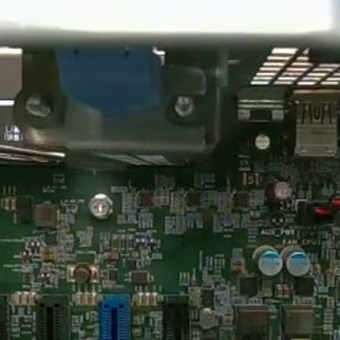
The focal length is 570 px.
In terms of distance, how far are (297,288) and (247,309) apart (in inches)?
0.73

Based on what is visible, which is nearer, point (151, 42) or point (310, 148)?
point (151, 42)

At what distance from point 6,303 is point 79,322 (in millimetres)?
25

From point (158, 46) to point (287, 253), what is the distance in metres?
0.152

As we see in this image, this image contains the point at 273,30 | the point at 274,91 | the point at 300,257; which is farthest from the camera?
the point at 300,257

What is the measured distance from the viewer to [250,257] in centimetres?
19.0

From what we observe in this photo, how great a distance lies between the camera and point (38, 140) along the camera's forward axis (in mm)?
85

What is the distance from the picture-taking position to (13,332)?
0.191 m

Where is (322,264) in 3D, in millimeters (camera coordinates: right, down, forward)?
(52, 32, 189)

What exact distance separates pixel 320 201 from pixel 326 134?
0.087 feet

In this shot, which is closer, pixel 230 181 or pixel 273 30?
pixel 273 30

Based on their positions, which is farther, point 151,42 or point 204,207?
point 204,207

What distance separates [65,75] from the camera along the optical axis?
6.8cm

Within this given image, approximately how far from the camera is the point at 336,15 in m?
0.040

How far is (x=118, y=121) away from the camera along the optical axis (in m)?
0.081

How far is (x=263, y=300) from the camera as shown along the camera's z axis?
0.189 metres

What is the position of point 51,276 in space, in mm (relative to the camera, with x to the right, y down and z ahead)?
(-40, 36, 192)

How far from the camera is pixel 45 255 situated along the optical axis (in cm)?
19.0

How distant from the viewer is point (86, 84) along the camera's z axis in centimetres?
6.9

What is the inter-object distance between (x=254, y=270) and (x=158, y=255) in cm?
3.3

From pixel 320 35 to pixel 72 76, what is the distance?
0.035 metres

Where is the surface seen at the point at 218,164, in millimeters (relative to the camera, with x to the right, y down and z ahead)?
(17, -2, 191)

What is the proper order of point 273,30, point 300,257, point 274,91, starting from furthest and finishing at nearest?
point 300,257
point 274,91
point 273,30
